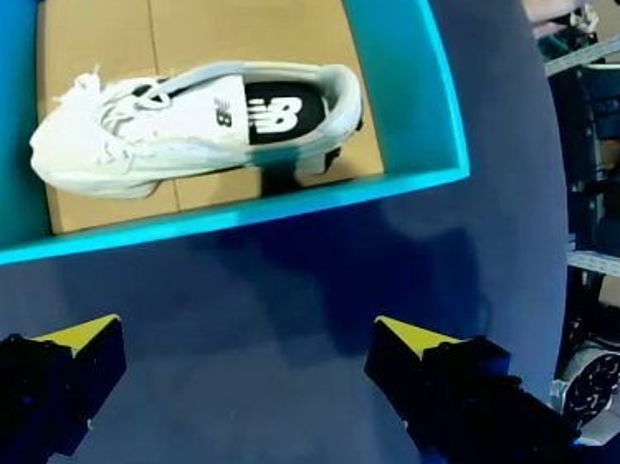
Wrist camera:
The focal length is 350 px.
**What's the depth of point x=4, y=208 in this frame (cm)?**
It's 21.1 centimetres away.

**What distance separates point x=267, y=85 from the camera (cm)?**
Around 27.5 centimetres.

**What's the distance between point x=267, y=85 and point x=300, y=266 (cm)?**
Somewhere around 17.8 centimetres.

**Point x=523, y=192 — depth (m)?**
0.402 metres from the camera.

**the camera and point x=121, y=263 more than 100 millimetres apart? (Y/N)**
Y

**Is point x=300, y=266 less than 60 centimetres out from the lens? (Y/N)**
Y

